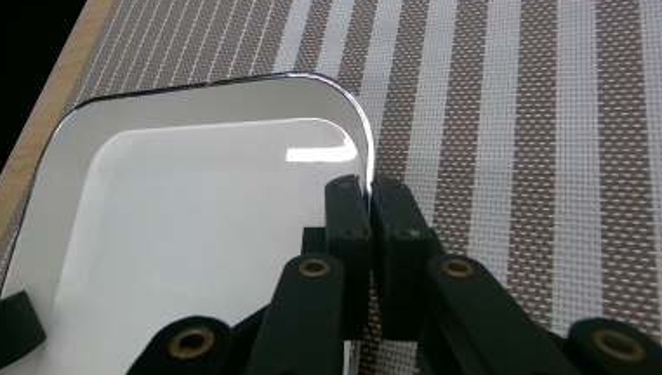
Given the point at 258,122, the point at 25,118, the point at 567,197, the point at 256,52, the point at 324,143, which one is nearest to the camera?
the point at 567,197

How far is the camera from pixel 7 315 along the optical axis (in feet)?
0.44

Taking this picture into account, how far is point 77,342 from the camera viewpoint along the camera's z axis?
14.8cm

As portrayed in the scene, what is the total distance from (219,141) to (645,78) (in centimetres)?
14.9

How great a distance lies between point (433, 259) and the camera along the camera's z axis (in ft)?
0.23

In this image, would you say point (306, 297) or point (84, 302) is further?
point (84, 302)

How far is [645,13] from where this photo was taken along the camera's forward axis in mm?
117

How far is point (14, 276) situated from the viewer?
0.15 m

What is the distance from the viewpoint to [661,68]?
4.32 inches

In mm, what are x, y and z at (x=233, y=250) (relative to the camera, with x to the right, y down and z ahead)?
(-34, 22, 132)

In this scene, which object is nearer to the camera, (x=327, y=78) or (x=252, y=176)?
(x=327, y=78)

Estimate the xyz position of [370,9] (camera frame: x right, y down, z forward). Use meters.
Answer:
(0.017, -0.077, 0.162)

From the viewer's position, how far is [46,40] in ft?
0.94

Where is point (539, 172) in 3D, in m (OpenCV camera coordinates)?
(0.063, -0.004, 0.113)

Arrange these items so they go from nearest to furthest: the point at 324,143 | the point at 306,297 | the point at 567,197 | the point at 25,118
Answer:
the point at 306,297
the point at 567,197
the point at 324,143
the point at 25,118

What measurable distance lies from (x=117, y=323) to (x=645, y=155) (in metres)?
0.18

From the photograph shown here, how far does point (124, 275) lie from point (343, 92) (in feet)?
0.38

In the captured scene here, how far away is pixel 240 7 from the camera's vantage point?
0.20 m

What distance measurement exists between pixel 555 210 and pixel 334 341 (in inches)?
3.36

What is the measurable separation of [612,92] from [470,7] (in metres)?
0.06

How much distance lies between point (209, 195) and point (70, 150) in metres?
0.07

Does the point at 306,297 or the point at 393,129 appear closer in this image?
the point at 306,297

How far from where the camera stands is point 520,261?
0.349ft
